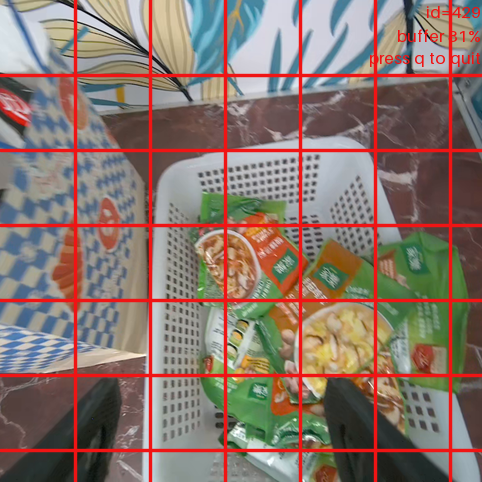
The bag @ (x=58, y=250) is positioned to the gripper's left.
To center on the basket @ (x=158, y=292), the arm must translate left.
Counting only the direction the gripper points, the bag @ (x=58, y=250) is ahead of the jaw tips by 12 centimetres.
